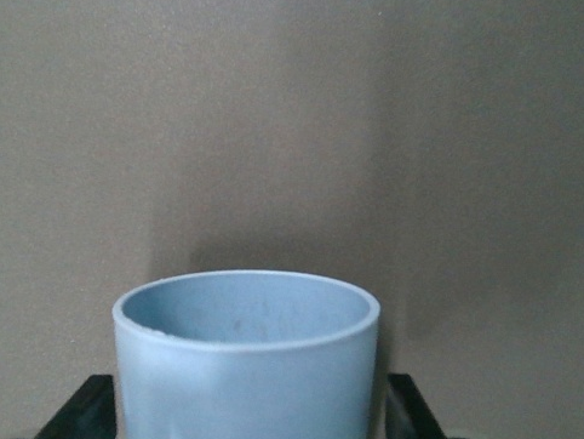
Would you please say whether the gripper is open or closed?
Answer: Open, with its fingers apart
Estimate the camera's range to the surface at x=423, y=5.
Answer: Maybe 18 centimeters.
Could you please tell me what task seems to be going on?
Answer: Grasping or handling a cup
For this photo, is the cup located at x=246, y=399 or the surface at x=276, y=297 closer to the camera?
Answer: The cup located at x=246, y=399, I think.
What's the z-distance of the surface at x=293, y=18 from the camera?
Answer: 18 centimeters, roughly.
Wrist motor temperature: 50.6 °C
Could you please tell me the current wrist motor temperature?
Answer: The wrist motor temperature is 50.6 °C.
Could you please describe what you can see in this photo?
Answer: A plain light blue cup, open at the top, is in the lower middle of the view, with a dark gripper finger on either side of it. Behind it is a plain grey-brown surface with soft shadows.
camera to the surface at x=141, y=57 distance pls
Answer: Around 18 centimeters.
